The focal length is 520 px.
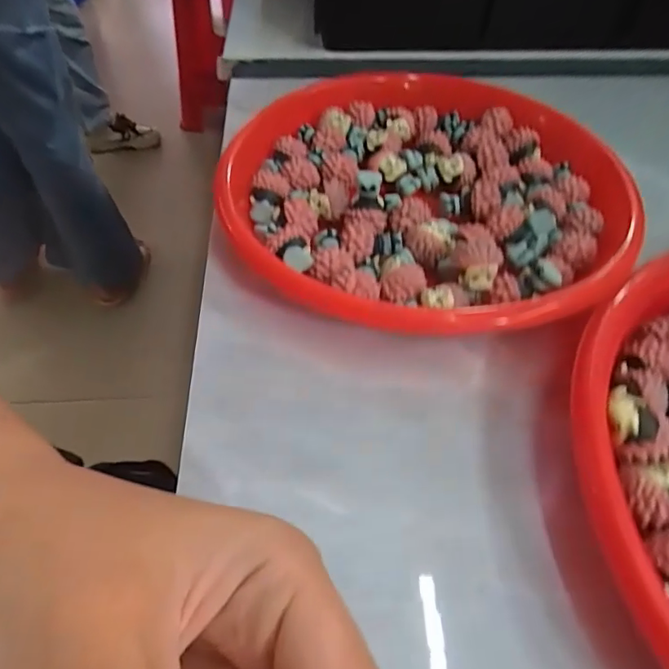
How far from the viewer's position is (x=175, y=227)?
1.900m

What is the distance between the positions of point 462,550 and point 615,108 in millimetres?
400

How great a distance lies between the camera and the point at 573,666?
14.7cm

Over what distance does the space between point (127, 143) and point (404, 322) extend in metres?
1.877

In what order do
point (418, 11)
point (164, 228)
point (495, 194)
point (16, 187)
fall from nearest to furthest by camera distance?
point (495, 194)
point (418, 11)
point (16, 187)
point (164, 228)

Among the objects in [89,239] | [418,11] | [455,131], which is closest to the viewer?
[455,131]

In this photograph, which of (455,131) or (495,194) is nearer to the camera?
(495,194)

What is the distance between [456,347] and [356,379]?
4.4 centimetres

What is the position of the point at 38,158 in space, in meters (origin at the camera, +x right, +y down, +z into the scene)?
(-0.582, -0.346, 1.015)

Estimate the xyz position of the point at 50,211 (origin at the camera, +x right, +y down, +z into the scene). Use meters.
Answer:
(-0.648, -0.280, 1.174)

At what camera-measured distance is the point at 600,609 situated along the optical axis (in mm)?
155

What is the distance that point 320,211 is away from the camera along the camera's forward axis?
0.832 feet

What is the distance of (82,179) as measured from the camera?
105.0 centimetres

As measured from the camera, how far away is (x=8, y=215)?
1.189 meters

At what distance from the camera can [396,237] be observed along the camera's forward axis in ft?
0.761

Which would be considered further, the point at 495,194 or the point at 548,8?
the point at 548,8

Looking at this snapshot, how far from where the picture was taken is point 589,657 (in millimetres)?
148

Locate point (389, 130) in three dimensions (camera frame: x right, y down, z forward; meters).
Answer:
(0.031, -0.116, 0.293)

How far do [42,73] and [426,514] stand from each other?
106.8 centimetres

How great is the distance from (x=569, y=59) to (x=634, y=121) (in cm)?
8.2

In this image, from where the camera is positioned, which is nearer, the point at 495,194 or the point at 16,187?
the point at 495,194

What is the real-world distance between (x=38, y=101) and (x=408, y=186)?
0.945 metres

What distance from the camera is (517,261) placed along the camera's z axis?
230 millimetres
